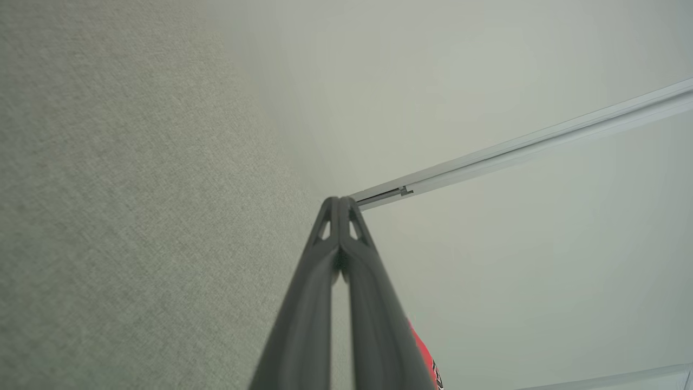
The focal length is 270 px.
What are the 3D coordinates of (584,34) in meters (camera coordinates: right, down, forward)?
(0.507, -0.324, 0.534)

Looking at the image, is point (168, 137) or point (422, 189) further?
point (422, 189)

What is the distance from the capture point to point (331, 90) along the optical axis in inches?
25.82

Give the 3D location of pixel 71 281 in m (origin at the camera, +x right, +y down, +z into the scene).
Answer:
(-0.138, 0.048, 0.125)

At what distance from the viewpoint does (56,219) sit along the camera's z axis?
128 mm

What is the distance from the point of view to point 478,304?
86.4cm

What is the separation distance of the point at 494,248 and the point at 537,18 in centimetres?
59.8

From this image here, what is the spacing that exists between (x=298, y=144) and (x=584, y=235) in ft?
2.721

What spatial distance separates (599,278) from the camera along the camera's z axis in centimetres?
73.1

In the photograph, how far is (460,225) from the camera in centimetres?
77.2

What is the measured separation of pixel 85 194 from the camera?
0.143 m

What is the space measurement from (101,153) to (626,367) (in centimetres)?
145.1

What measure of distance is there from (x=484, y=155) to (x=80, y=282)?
2.455 ft

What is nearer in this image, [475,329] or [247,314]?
[247,314]

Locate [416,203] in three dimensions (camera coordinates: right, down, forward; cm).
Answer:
(20.4, 4.8, 76.4)

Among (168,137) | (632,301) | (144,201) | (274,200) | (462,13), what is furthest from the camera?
(632,301)

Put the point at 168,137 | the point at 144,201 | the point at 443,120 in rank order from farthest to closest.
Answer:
the point at 443,120
the point at 168,137
the point at 144,201

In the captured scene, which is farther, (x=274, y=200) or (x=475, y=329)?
(x=475, y=329)

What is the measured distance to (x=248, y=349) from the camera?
208 millimetres

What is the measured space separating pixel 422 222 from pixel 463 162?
0.213m

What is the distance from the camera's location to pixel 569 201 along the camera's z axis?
27.09 inches

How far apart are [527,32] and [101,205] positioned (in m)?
0.747

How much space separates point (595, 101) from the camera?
1.922 ft
